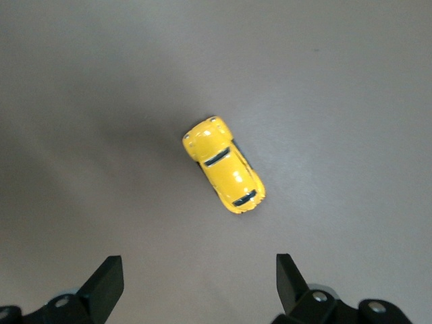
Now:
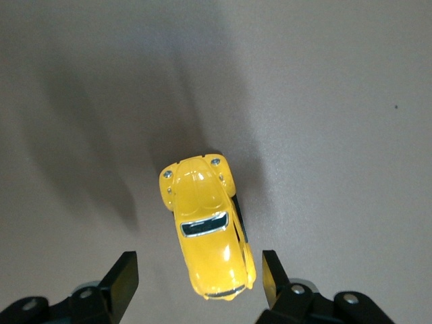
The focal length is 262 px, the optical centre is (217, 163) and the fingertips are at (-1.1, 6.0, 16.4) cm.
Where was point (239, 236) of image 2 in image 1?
[242, 160]
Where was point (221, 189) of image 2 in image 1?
[222, 134]
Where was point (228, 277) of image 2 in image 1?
[242, 185]
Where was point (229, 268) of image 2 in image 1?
[241, 179]
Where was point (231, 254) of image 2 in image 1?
[239, 170]
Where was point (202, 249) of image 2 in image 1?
[220, 171]
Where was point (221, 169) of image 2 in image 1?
[218, 124]
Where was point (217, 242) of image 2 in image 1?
[227, 165]
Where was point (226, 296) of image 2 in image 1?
[247, 203]
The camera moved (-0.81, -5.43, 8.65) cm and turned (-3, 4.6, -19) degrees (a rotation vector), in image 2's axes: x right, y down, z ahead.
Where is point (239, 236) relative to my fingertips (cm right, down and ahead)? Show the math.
Match in image 1: (242, 160)
Lens distortion: small
Corrected for the turn = (242, 160) rotated by (3, -4.6, 19) degrees = (223, 151)
Shift in y = 151 - 236 = -85 px
Pixels from centre = 151 - 163 = -12 px
Depth = (focal length * move down - pixels from centre * move ahead) / shift = (262 * (-5.43) - (-12) * 8.65) / (-85) = (-1422.66 - (-103.8)) / (-85) = -1318.86 / (-85) = 15.5 cm
Right of the camera = (x - centre x) * depth / focal length = (239 - 217) * 15.5 / 262 = 1.3 cm
Down from the camera = (y - centre y) * depth / focal length = (236 - 163) * 15.5 / 262 = 4.3 cm
Offset = (right, down, depth) - fingertips = (1.3, 4.3, 15.5) - (-1.1, 6.0, 16.4) = (2.4, -1.7, -0.9) cm
Between the fingers? maybe
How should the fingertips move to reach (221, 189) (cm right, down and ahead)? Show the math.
Match in image 1: (222, 134)
Lens distortion: small
Corrected for the turn = (222, 134) rotated by (3, -4.6, 19) degrees = (213, 120)
Shift in y = 120 - 189 = -69 px
Pixels from centre = 120 - 163 = -43 px
Depth = (focal length * move down - pixels from centre * move ahead) / shift = (262 * (-5.43) - (-43) * 8.65) / (-69) = (-1422.66 - (-371.95)) / (-69) = -1050.71 / (-69) = 15.2 cm
Right of the camera = (x - centre x) * depth / focal length = (221 - 217) * 15.2 / 262 = 0.2 cm
Down from the camera = (y - centre y) * depth / focal length = (189 - 163) * 15.2 / 262 = 1.5 cm
Offset = (right, down, depth) - fingertips = (0.2, 1.5, 15.2) - (-1.1, 6.0, 16.4) = (1.3, -4.5, -1.2) cm
Between the fingers? no
